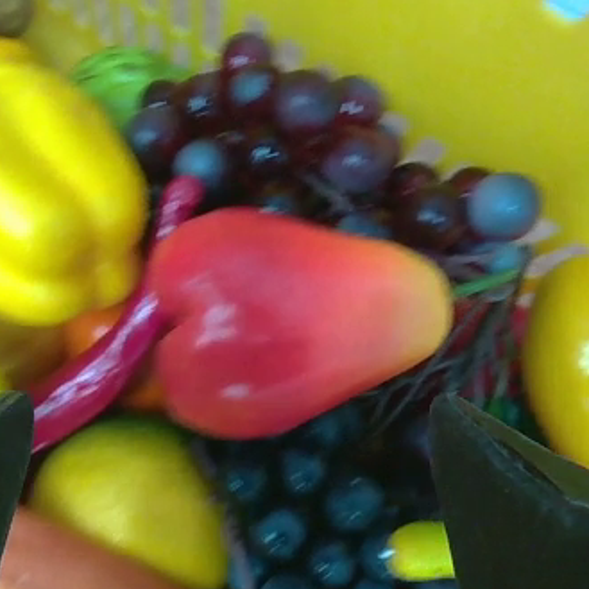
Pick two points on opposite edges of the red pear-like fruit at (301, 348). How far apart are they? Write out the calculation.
Real size ≈ 5.4 cm
Edges: (290, 218), (307, 419)
Size in the image = √((307 − 290)² + (419 − 218)²) = 202 px
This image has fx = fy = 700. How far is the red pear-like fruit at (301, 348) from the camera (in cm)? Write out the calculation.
Distance from the camera = focal length × real size ÷ size in the image = 700 × 5.4 ÷ 202 = 18.7 cm
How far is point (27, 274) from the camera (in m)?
0.20
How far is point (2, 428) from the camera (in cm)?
13.4
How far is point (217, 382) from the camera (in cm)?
18.3
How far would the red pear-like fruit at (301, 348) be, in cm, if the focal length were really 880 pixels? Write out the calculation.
Distance from the camera = focal length × real size ÷ size in the image = 880 × 5.4 ÷ 202 = 23.5 cm
